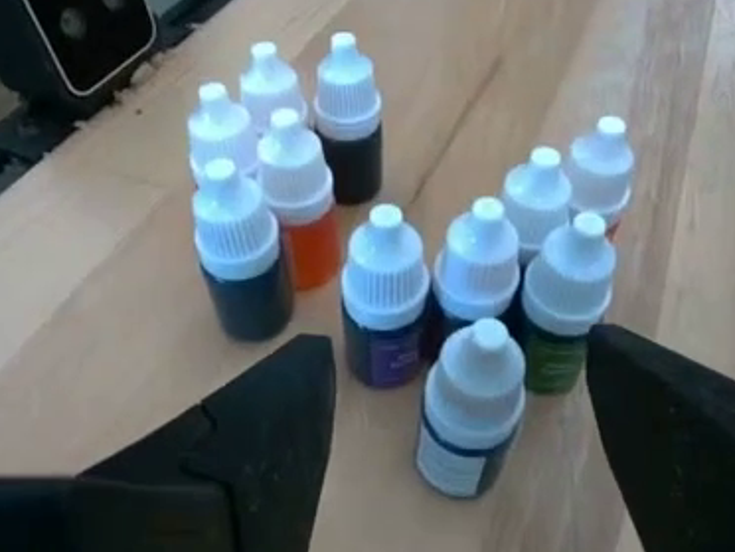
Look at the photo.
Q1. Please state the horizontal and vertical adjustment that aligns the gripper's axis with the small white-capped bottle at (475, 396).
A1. Right: 0.1 centimetres, down: 0.5 centimetres.

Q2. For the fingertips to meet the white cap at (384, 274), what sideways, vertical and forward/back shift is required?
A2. Left: 1.4 centimetres, up: 0.8 centimetres, forward: 1.3 centimetres.

